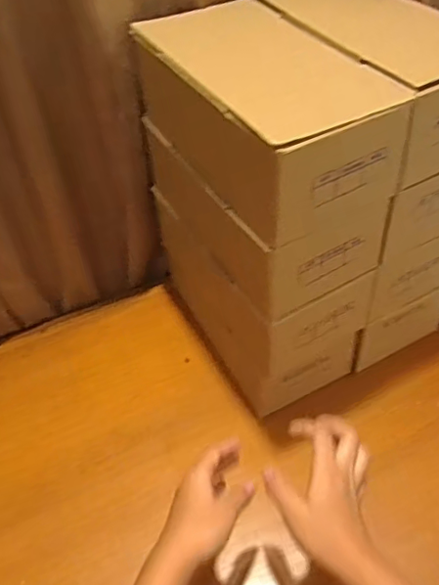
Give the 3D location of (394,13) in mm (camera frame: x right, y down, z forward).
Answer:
(174, -278, 542)

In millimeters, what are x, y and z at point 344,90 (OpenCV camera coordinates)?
(105, -170, 459)

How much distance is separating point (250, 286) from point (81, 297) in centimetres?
36.5

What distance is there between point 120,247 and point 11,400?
9.82 inches

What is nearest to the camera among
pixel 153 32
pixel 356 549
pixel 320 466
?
pixel 356 549

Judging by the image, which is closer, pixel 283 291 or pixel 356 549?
pixel 356 549

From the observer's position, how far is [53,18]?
0.51 m

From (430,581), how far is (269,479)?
0.719 ft

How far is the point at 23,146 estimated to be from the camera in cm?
61.5

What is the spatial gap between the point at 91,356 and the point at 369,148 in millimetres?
475

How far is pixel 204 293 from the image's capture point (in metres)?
0.71

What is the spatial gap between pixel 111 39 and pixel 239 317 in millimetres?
317

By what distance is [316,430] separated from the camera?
505 millimetres

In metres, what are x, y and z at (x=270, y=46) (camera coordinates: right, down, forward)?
(0.049, -0.235, 0.523)

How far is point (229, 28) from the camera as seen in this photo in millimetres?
550

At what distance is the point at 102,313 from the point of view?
2.670 feet

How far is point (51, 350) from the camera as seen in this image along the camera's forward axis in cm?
77.6

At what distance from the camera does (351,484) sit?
48.8 centimetres

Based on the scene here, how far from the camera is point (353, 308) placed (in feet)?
1.99

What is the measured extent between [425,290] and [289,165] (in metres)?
0.33

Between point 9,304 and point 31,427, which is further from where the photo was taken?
point 9,304

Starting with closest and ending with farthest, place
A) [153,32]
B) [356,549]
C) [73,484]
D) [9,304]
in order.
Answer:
1. [356,549]
2. [153,32]
3. [73,484]
4. [9,304]
